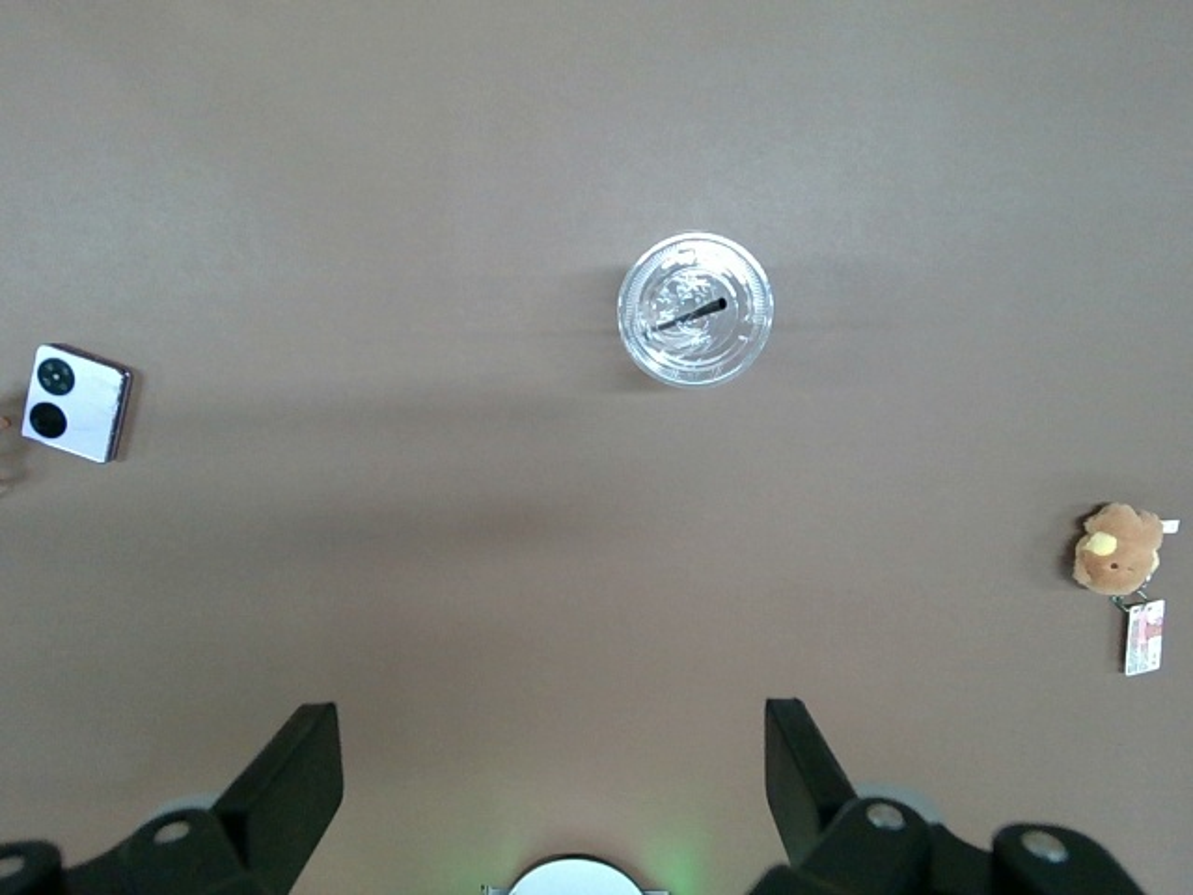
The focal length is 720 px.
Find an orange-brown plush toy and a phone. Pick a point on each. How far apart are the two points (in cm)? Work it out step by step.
Orange-brown plush toy: at (1119, 549), depth: about 59.5 cm
Phone: at (79, 401), depth: about 60.7 cm
Offset across the image: about 88.4 cm
Depth offset = 60.7 - 59.5 = 1.2 cm
Total distance = sqrt(offset across the image^2 + depth offset^2) = sqrt(88.4^2 + 1.2^2) = 88.4 cm
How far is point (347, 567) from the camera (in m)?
0.648
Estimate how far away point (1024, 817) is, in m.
0.681
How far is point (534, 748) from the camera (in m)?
0.680
